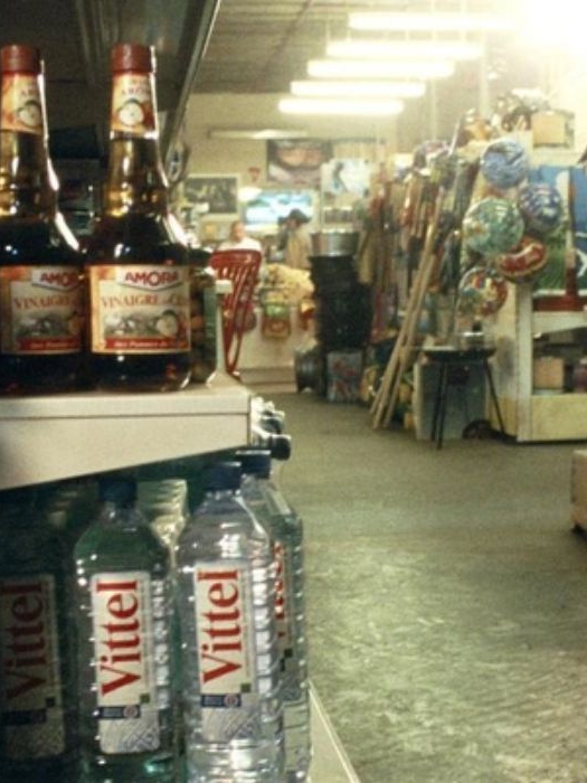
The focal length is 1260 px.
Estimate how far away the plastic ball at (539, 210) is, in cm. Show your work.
Edges: (542, 182), (542, 238)
Physical span ≈ 32.6 cm
Span in pixels = 238 − 182 = 56 px
Depth = focal length × physical span / span in pixels = 1260 × 32.6 / 56 = 733.5 cm
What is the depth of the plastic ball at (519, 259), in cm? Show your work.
Edges: (503, 276), (546, 244)
Physical span ≈ 31.4 cm
Span in pixels = √((546 − 503)² + (276 − 244)²) = 54 px
Depth = focal length × physical span / span in pixels = 1260 × 31.4 / 54 = 732.7 cm
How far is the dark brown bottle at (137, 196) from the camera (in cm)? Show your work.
Edges: (131, 43), (142, 391)
Physical span ≈ 34.4 cm
Span in pixels = √((142 − 131)² + (391 − 43)²) = 348 px
Depth = focal length × physical span / span in pixels = 1260 × 34.4 / 348 = 124.6 cm
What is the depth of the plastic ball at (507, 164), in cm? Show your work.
Edges: (479, 164), (529, 164)
Physical span ≈ 29.0 cm
Span in pixels = 529 − 479 = 50 px
Depth = focal length × physical span / span in pixels = 1260 × 29.0 / 50 = 730.8 cm
